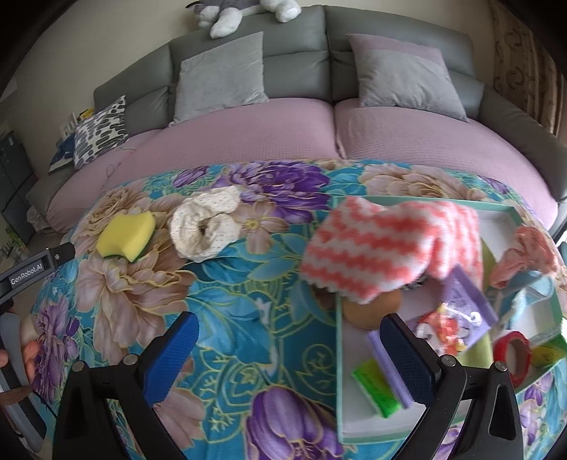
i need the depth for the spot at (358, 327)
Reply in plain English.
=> About 16.8 centimetres.
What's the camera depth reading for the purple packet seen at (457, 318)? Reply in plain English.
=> Estimated at 11.0 centimetres.
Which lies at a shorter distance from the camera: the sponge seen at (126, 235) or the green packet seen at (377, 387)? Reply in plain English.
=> Should be the green packet.
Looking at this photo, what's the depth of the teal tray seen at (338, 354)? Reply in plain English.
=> Roughly 13.6 centimetres.
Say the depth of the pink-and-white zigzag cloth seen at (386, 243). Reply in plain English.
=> 13.6 centimetres, roughly.
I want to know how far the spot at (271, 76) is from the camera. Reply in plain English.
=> The depth is 64.9 centimetres.
